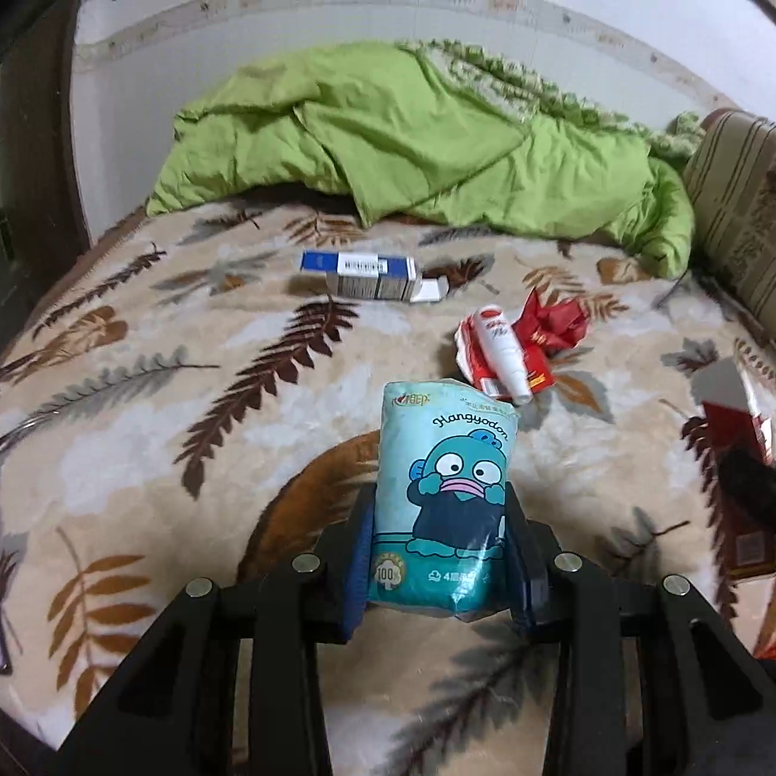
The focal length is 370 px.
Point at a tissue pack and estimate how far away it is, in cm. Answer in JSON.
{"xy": [448, 496], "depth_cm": 9.8}
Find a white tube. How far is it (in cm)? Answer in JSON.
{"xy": [505, 353], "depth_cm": 29.1}
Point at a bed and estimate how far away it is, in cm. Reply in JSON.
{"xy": [141, 430], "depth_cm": 20.2}
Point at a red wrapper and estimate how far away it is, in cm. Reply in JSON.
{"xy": [550, 329], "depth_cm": 32.2}
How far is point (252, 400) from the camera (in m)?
0.243
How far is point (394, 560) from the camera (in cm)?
9.0
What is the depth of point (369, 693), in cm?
12.9
